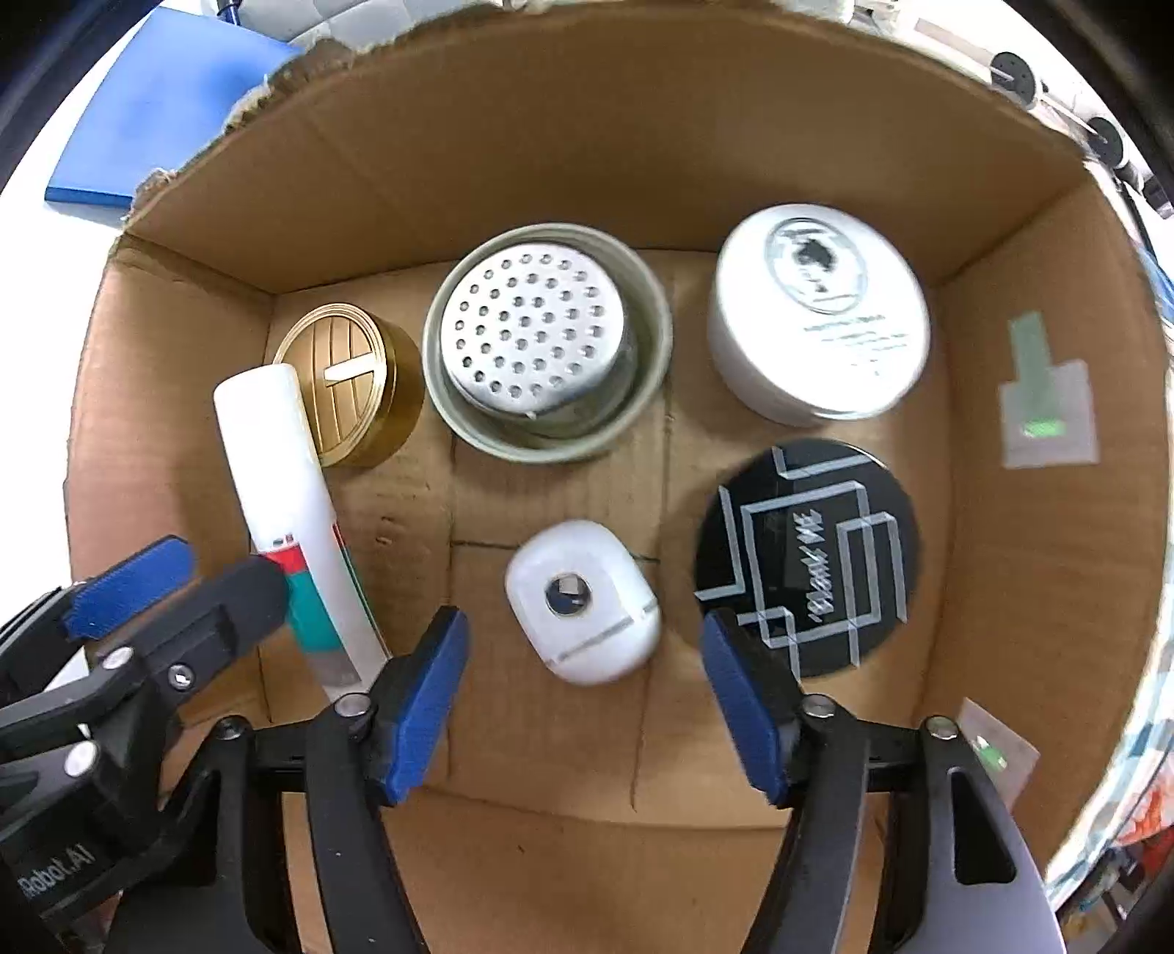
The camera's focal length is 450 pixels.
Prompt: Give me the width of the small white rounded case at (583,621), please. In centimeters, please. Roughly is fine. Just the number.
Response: 4

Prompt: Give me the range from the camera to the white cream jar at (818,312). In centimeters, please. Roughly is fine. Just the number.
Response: 10

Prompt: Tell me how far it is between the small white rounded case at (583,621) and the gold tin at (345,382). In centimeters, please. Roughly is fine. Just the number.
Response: 11

